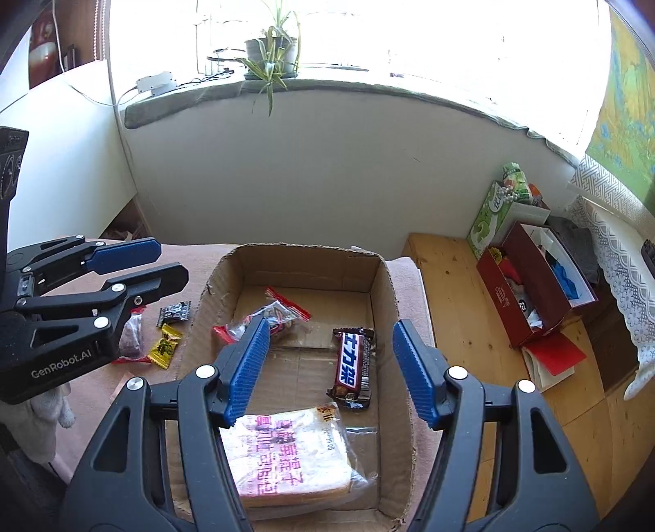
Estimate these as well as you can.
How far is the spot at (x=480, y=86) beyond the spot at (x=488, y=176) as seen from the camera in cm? The spot at (x=480, y=86) is 36.3 cm farther back.
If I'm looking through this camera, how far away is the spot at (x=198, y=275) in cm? Somewhere near 30.3 cm.
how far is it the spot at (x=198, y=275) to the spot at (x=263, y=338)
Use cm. About 24.3 cm.
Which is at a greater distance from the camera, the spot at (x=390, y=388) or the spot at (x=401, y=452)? That's the spot at (x=390, y=388).
